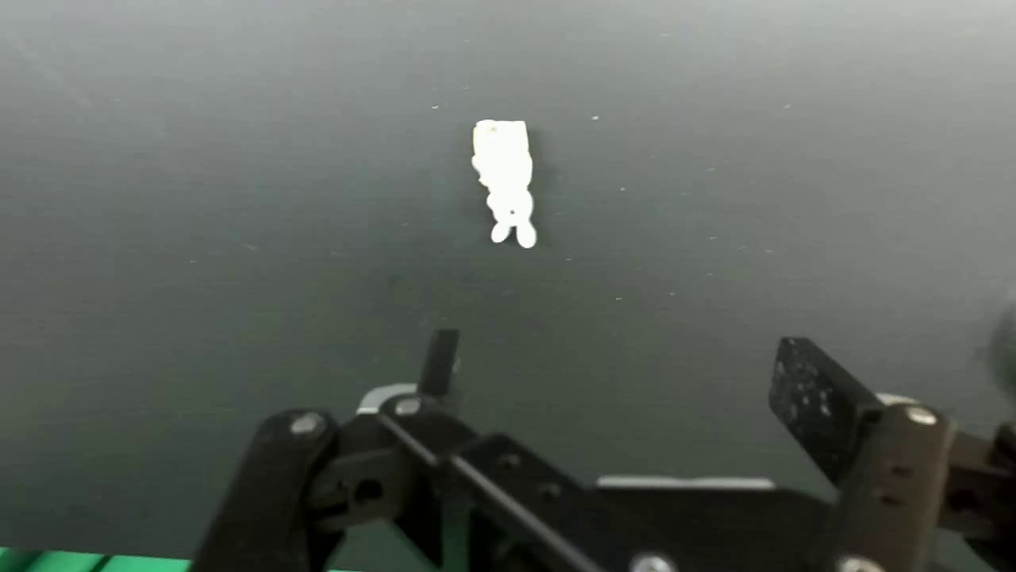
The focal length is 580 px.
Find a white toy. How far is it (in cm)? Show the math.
Position in the image: (506, 171)
Opposite edges: (500, 121), (506, 238)
Size in pixels = sqrt((506 - 500)^2 + (238 - 121)^2) = 117 px
Real size: about 9.3 cm
Distance from the camera = focal length * real size / size in pixels = 580 * 9.3 / 117 = 46.1 cm
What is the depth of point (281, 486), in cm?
9.2
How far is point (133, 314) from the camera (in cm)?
50.2
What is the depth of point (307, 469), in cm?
9.7
